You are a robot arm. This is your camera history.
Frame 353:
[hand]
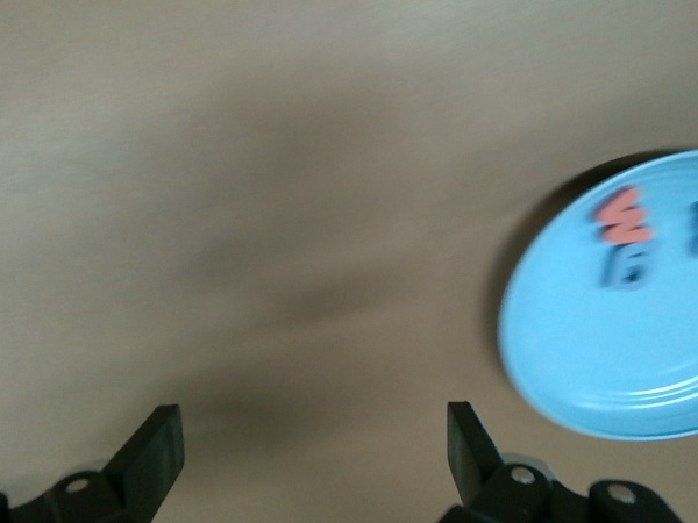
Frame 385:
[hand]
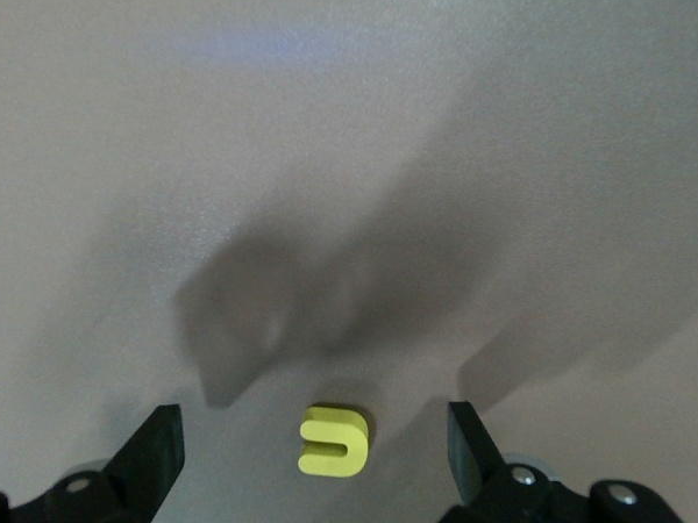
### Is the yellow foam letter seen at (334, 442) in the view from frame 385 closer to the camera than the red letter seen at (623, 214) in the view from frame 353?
Yep

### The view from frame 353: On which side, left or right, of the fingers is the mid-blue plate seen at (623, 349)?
Right

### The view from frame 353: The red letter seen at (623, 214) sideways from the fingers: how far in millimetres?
170 millimeters to the right

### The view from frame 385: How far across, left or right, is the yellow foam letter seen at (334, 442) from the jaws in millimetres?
7 millimeters to the right

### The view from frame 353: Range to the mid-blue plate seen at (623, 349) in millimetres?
Around 298 millimeters

